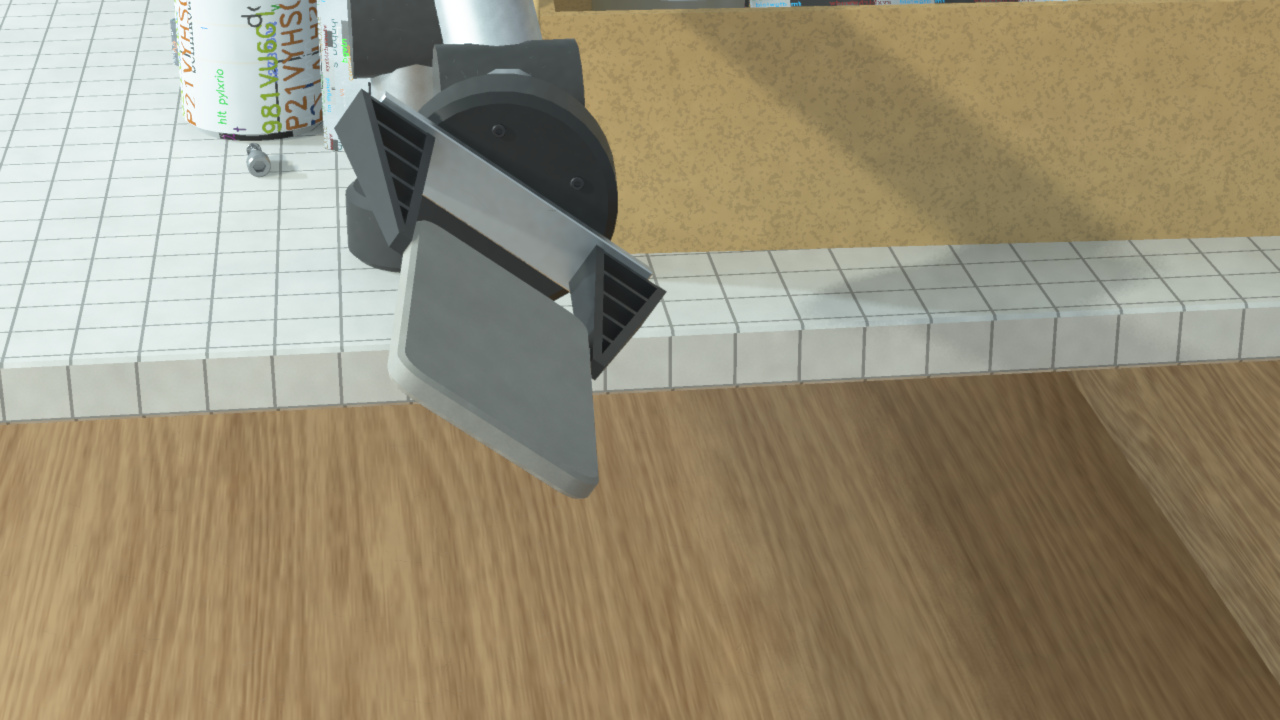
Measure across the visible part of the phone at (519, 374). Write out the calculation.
True span ~ 7.0 cm
Endpoints: (397, 294), (594, 423)
Apparent span = sqrt((594 - 397)**2 + (423 - 294)**2) = 235 px
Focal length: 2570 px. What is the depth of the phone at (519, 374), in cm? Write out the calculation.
Depth = focal length * true span / apparent span = 2570 * 7.0 / 235 = 76.6 cm
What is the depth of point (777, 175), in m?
1.240
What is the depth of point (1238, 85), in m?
1.238
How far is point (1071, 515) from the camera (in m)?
2.398
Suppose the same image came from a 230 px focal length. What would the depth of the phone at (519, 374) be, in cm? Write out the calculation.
Depth = focal length * true span / apparent span = 230 * 7.0 / 235 = 6.9 cm
